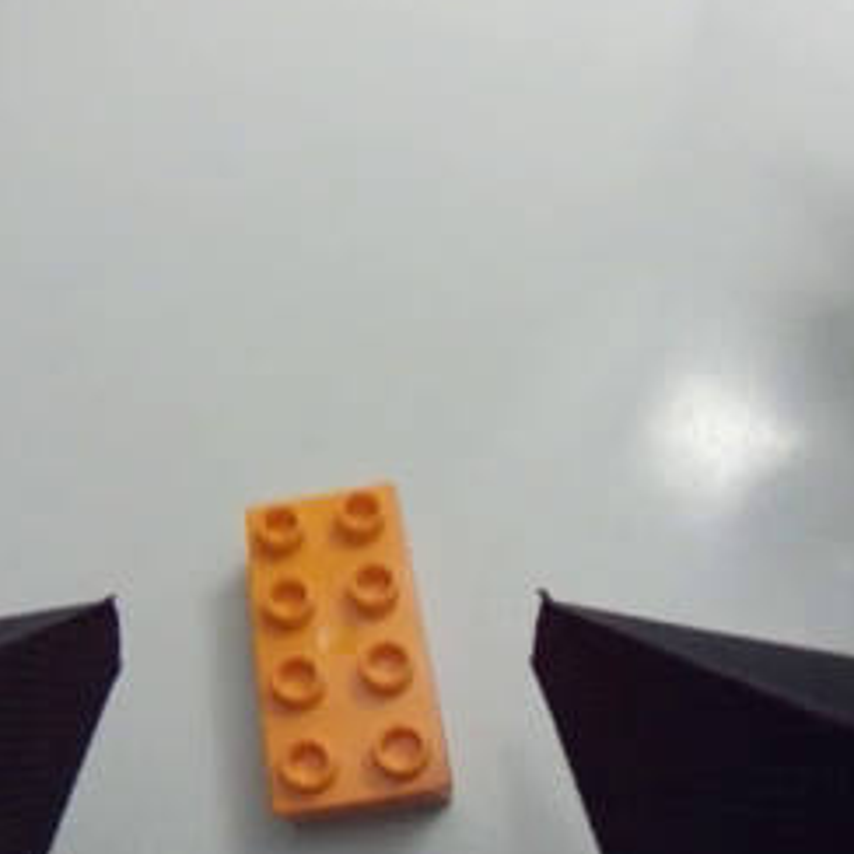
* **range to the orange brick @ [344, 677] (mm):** 136
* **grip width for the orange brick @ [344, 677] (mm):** 31
